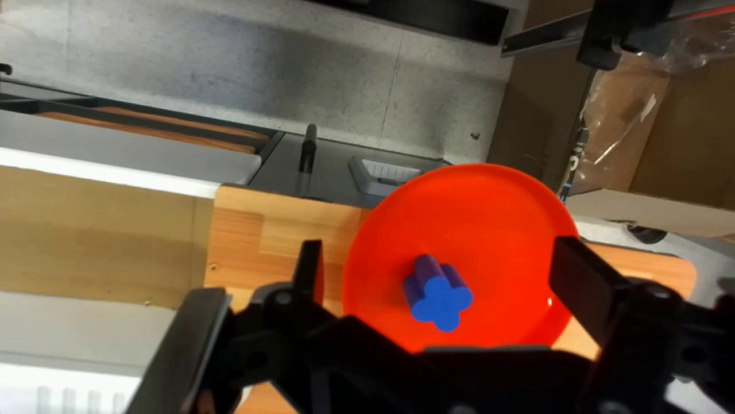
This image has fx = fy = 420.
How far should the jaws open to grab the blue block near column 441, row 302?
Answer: 50 millimeters
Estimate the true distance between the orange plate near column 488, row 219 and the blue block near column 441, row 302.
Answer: 76 millimeters
